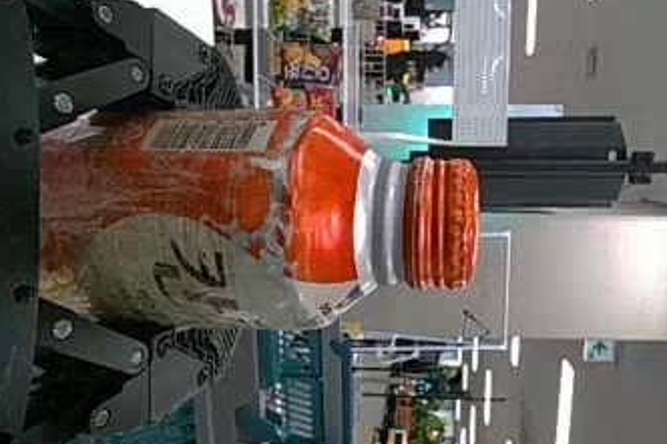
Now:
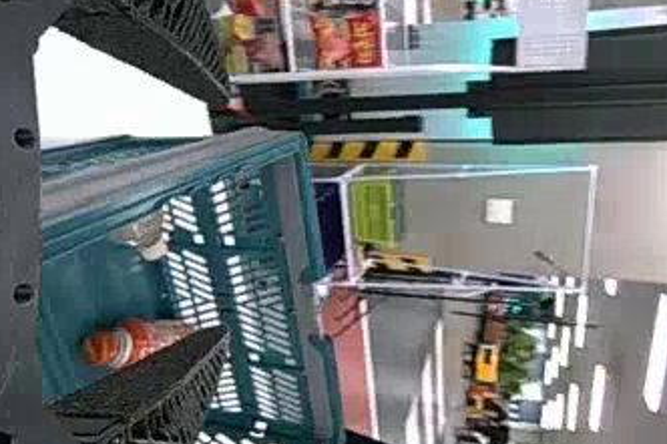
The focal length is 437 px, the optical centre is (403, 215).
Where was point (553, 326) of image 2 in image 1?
[460, 406]
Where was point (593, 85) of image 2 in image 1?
[511, 159]
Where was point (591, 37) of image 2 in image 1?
[509, 121]
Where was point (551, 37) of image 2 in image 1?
[481, 118]
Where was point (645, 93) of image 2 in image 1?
[554, 167]
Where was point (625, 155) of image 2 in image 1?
[532, 224]
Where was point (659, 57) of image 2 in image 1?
[561, 140]
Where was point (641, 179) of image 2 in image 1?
[546, 245]
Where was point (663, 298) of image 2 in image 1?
[563, 363]
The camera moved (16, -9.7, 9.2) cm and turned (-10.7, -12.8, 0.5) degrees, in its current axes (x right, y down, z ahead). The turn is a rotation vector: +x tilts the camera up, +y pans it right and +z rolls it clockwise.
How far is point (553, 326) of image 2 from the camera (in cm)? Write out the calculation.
Same point in image 1: (460, 406)
Lens distortion: small
Without the rotation = (460, 406) rotated by (10.7, 12.8, -0.5) degrees = (559, 322)
Parallax in x = 559 - 553 = 6 px, too small to triangulate
Estimated depth ~ 780.5 cm
